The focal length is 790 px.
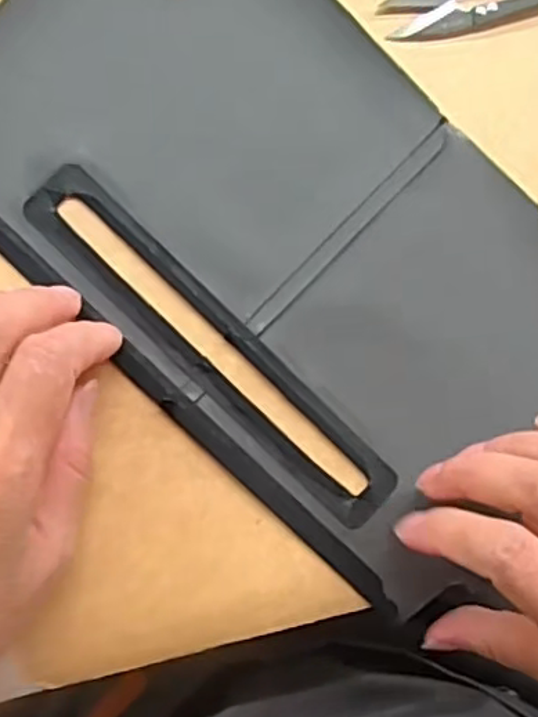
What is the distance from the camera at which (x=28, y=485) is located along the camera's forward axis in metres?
0.249

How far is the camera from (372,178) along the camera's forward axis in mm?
317

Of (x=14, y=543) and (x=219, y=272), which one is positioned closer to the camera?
(x=14, y=543)

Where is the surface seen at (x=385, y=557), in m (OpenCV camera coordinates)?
(0.046, 0.078, 0.301)

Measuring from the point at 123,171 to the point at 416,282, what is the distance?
12.2 cm

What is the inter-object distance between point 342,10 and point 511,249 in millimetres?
117

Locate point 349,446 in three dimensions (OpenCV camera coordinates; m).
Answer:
(0.032, 0.035, 0.305)

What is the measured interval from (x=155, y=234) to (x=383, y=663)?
0.716 feet

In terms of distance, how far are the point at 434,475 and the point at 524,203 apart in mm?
121

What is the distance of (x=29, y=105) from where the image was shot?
312 mm

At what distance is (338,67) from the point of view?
0.321 m

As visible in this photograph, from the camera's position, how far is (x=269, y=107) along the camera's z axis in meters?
0.317

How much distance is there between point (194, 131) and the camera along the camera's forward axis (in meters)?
0.315

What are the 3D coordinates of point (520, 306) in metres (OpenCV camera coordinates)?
(0.103, -0.021, 0.317)

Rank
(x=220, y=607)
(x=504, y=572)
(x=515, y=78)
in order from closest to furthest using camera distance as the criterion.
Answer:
(x=504, y=572), (x=220, y=607), (x=515, y=78)

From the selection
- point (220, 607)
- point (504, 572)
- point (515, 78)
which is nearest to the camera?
point (504, 572)

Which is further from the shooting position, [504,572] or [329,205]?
[329,205]

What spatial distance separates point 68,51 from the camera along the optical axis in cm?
31.6

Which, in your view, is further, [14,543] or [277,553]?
[277,553]

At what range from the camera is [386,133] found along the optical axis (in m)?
0.320

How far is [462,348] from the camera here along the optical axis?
316 millimetres

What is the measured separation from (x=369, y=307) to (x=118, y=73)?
0.133 metres

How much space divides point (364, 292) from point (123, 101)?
11.9 centimetres
